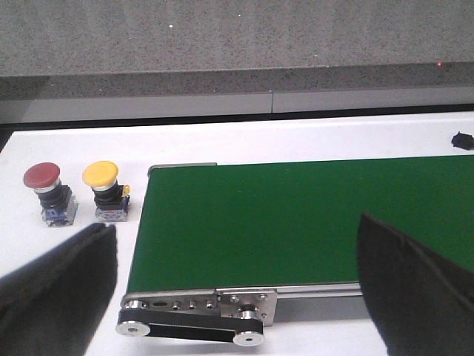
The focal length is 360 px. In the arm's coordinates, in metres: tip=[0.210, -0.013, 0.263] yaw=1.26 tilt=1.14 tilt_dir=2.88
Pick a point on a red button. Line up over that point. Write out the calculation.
Red button: at (41, 174)
Going straight down, the gripper lands: below the image
Offset right in the image ≈ -0.226 m
Offset up in the image ≈ 0.216 m
Image right, in the arm's axes = (cos(yaw), sin(yaw)) = (cos(1.26), sin(1.26)) = (0.306, 0.952)
Image up, in the arm's axes = (-sin(yaw), cos(yaw)) = (-0.952, 0.306)
Move = offset right × image right + offset up × image up = -0.226 × (0.306, 0.952) + 0.216 × (-0.952, 0.306) = (-0.275, -0.149) m
New position = tip + move = (0.210, -0.013) + (-0.275, -0.149) = (-0.065, -0.162) m
Distance to move = √((-0.275)² + (-0.149)²) = 0.313 m
Lined up already (within 0.02 m)? 0.313 ≥ 0.02, so no
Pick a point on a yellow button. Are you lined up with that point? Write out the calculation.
Yellow button: at (101, 173)
Going straight down, the gripper lands: below the image
Offset right in the image ≈ -0.163 m
Offset up in the image ≈ 0.219 m
Image right, in the arm's axes = (cos(yaw), sin(yaw)) = (cos(1.26), sin(1.26)) = (0.306, 0.952)
Image up, in the arm's axes = (-sin(yaw), cos(yaw)) = (-0.952, 0.306)
Move = offset right × image right + offset up × image up = -0.163 × (0.306, 0.952) + 0.219 × (-0.952, 0.306) = (-0.258, -0.088) m
New position = tip + move = (0.210, -0.013) + (-0.258, -0.088) = (-0.048, -0.101) m
Distance to move = √((-0.258)² + (-0.088)²) = 0.273 m
Lined up (within 0.02 m)? 0.273 ≥ 0.02, so no
